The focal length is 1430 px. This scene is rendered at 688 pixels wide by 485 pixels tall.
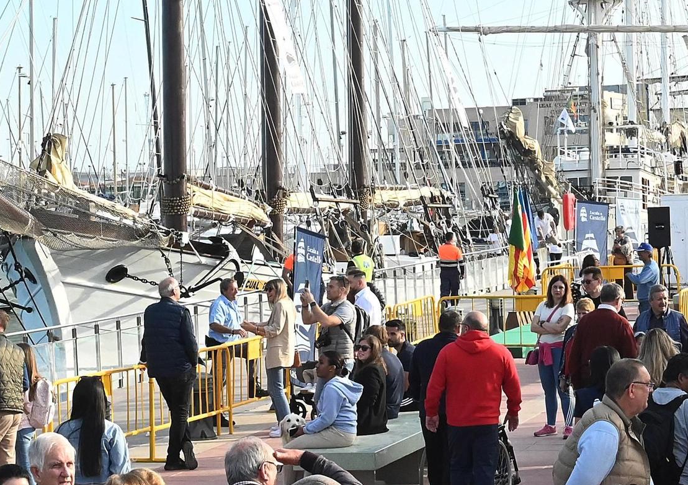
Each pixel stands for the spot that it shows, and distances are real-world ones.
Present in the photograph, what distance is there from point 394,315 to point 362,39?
1774cm

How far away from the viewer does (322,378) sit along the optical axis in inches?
432

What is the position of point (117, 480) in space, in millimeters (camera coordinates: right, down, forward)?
(-849, 895, 5444)

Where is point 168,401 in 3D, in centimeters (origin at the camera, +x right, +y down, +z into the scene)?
(-159, 144, 1315)

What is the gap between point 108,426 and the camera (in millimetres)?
8151

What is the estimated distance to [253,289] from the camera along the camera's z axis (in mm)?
27222

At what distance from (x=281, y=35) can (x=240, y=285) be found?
4320mm

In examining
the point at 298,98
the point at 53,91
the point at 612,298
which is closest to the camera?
the point at 612,298

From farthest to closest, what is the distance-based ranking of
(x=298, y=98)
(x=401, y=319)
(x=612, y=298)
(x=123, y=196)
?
(x=123, y=196) > (x=298, y=98) > (x=401, y=319) > (x=612, y=298)

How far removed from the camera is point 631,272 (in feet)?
70.5

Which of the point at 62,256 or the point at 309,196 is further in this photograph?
the point at 309,196

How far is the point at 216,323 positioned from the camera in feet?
53.5

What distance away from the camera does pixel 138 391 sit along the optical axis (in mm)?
14690

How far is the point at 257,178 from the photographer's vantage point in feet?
132

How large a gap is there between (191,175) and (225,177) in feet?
41.6

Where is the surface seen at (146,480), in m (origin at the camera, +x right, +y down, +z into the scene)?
(-0.75, 0.91, 5.50)

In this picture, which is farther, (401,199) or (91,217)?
(401,199)

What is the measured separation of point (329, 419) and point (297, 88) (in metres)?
14.2

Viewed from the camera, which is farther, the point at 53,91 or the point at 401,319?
the point at 53,91

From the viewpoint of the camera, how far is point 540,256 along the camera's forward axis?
32.9 m

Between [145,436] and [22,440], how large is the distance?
5.11 meters

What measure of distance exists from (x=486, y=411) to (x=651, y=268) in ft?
30.4

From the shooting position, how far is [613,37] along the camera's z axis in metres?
70.2
